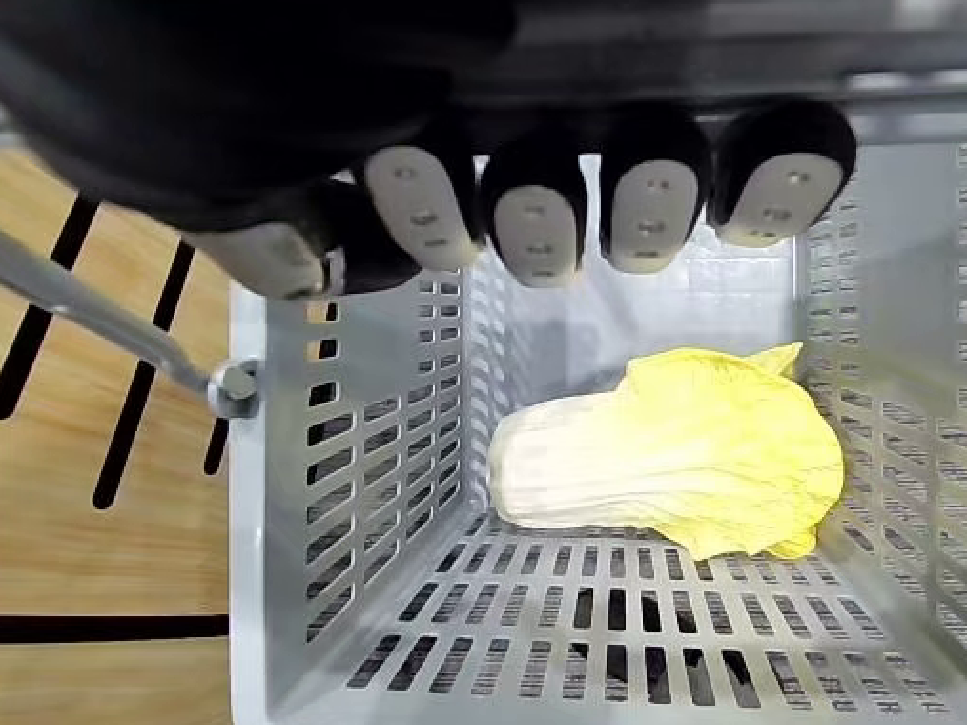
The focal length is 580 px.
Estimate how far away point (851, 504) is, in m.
0.301
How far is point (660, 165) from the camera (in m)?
0.078
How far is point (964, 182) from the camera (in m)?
0.220
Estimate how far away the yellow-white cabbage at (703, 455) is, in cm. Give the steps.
Real size ≈ 20.2 cm
Edge pixels: (490, 466), (842, 449)
Size in the image = √((842 − 490)² + (466 − 449)²) = 352 px
Distance from the camera = focal length × real size ÷ size in the image = 580 × 20.2 ÷ 352 = 33.3 cm
